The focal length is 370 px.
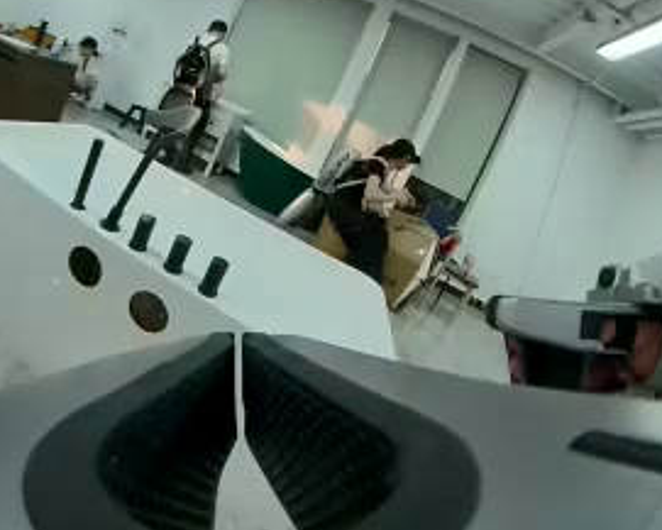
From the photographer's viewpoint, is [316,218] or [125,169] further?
[316,218]

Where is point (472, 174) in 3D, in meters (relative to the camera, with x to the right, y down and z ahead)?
(1.594, -0.929, 4.078)

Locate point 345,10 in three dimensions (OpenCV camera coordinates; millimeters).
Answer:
(304, -2817, 3598)

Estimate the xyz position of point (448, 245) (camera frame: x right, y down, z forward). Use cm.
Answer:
(95.4, -13.6, 311.6)

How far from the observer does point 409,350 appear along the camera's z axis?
2.609 m

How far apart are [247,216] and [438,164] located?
3.154 meters

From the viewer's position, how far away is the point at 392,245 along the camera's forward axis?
2.753 m

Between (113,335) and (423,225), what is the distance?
247.3cm

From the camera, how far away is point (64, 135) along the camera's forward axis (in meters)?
1.132

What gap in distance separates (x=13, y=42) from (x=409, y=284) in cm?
305.7

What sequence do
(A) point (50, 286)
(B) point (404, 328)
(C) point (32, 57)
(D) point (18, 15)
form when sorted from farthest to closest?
(D) point (18, 15) > (B) point (404, 328) > (C) point (32, 57) > (A) point (50, 286)

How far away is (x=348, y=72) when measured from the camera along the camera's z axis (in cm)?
380.5

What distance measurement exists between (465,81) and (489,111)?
0.419 meters

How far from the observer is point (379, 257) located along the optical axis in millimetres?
2734

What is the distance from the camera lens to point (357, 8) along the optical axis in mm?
3588

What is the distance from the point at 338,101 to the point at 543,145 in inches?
90.58

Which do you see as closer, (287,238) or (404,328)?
(287,238)

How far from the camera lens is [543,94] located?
3654mm

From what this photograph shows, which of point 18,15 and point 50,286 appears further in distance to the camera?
point 18,15

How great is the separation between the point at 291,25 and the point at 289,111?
1.030 meters

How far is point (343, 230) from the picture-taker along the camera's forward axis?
2699 millimetres

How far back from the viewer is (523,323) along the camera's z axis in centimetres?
27.1

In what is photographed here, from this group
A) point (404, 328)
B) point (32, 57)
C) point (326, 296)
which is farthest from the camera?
point (404, 328)
